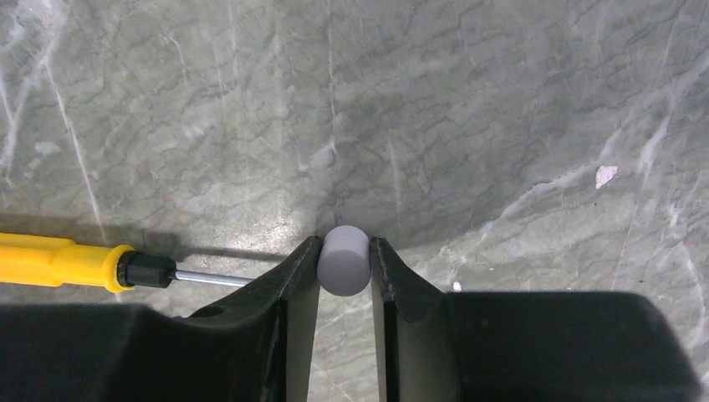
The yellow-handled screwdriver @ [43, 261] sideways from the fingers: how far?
4.7 in left or so.
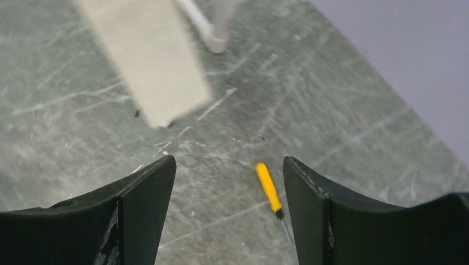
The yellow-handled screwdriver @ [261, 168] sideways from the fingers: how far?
1.8 in right or so.
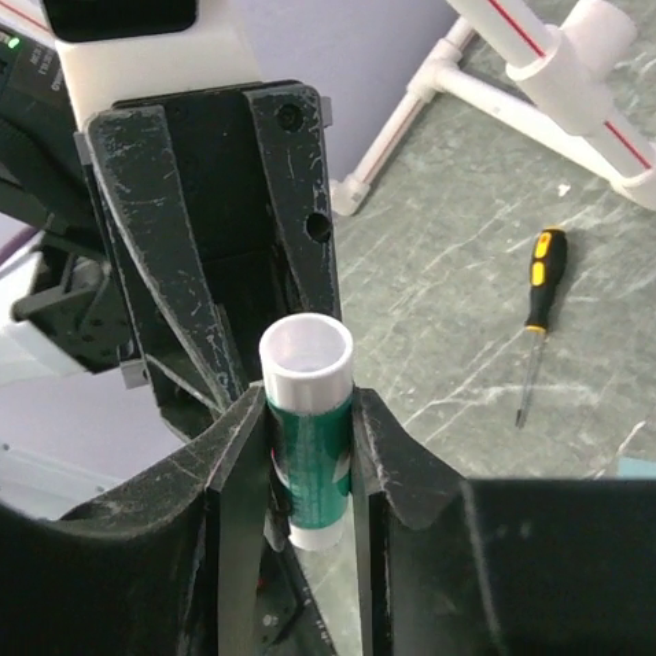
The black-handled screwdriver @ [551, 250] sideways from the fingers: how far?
6.7 in right or so.
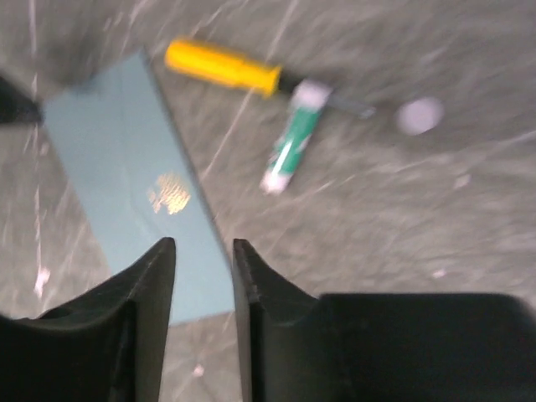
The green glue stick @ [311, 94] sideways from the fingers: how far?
2.5 in right or so.
